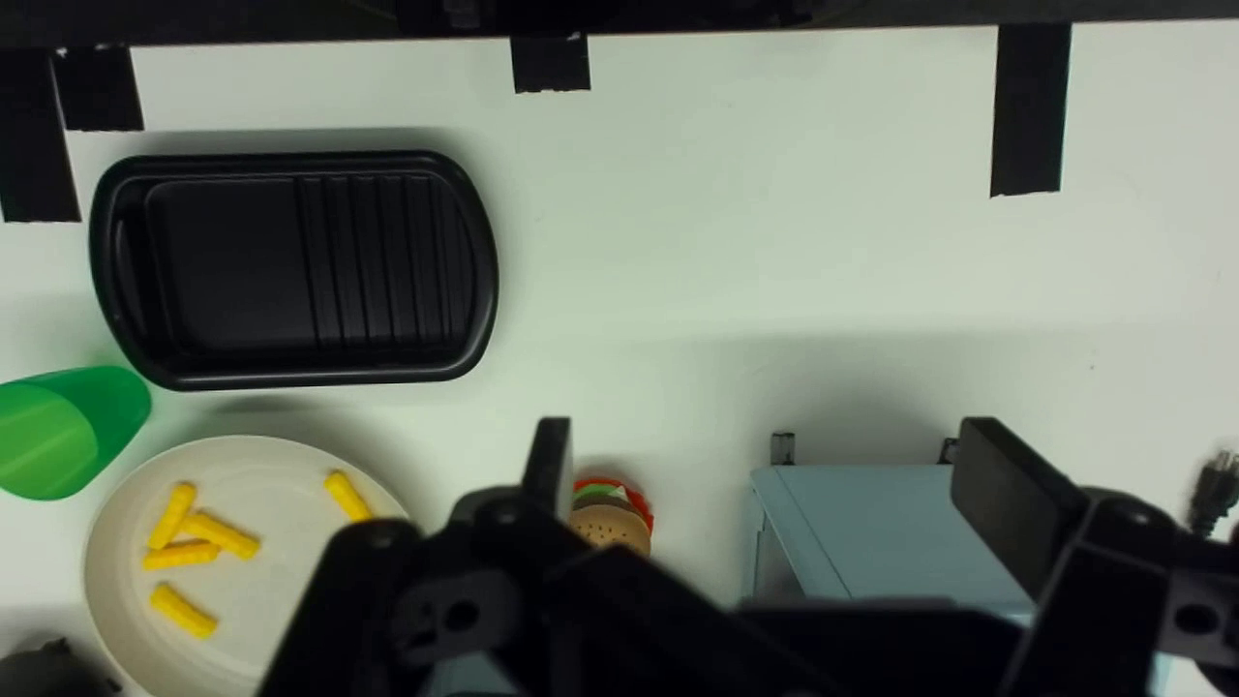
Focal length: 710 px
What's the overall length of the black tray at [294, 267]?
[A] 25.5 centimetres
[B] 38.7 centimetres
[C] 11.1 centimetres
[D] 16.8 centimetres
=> A
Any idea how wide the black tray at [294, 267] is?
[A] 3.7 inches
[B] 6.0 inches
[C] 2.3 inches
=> B
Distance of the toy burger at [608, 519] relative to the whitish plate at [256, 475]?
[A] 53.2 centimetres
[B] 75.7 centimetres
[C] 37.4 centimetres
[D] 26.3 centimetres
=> D
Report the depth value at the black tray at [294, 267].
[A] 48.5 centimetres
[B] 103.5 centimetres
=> A
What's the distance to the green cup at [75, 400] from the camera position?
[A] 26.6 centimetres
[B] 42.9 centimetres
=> B
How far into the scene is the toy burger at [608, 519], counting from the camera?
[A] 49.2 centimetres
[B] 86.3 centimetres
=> A
